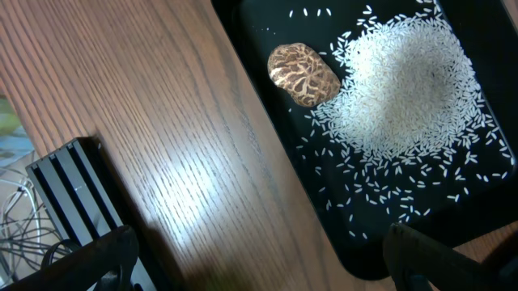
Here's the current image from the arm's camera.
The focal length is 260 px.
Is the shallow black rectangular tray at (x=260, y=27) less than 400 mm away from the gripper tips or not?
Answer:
Yes
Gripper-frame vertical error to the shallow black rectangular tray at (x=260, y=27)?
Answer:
64 mm up
